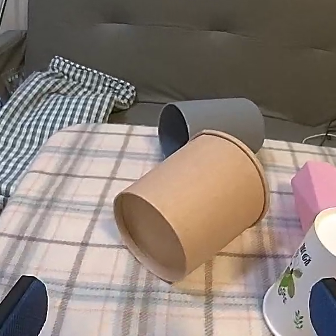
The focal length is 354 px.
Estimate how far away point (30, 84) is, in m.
0.792
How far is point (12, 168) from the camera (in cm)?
63.8
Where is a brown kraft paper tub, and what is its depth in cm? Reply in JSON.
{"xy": [193, 205], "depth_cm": 21.9}
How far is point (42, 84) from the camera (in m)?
0.816
